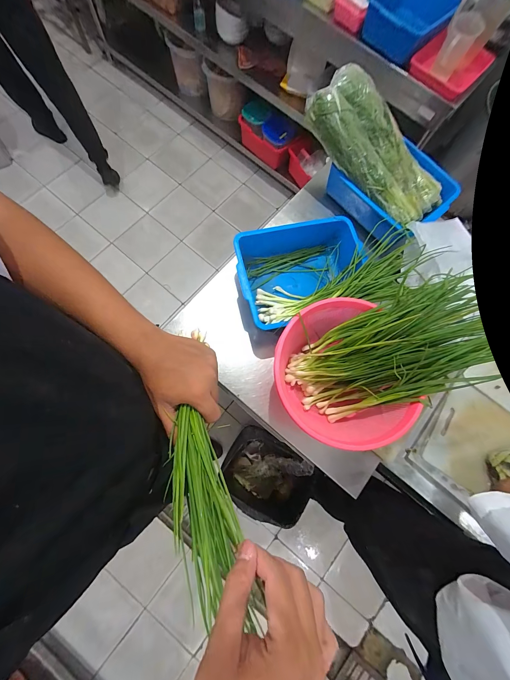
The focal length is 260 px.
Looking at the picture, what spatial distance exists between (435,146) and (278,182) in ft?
2.853

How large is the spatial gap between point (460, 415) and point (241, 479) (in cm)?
82.7

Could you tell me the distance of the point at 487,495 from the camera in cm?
35.8

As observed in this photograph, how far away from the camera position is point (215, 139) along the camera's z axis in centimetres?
180.2

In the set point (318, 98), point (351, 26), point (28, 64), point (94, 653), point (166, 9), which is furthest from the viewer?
point (166, 9)

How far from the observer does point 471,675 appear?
342 mm

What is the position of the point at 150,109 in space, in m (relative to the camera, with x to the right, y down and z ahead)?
(-0.824, -1.804, 2.056)

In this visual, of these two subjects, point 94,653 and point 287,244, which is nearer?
point 287,244

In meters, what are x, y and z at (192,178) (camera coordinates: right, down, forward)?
(-0.417, -1.077, 1.747)

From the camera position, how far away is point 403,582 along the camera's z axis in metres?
0.488

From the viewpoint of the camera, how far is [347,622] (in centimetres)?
127.9

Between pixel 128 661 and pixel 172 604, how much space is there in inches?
10.46

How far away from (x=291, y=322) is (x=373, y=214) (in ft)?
1.411

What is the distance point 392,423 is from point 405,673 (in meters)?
1.630

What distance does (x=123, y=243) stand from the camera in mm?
1656

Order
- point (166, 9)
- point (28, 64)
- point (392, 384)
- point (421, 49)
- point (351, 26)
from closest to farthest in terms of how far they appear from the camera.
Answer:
point (392, 384), point (421, 49), point (351, 26), point (28, 64), point (166, 9)

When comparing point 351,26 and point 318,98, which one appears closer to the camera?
point 318,98

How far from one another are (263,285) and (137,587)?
147.8 centimetres

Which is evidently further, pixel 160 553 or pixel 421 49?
pixel 160 553

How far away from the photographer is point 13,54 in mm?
1181

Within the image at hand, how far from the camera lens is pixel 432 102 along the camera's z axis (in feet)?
3.164

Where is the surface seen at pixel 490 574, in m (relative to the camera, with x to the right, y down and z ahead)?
(0.375, 0.374, 0.410)

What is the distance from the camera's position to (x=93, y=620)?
117.1 centimetres
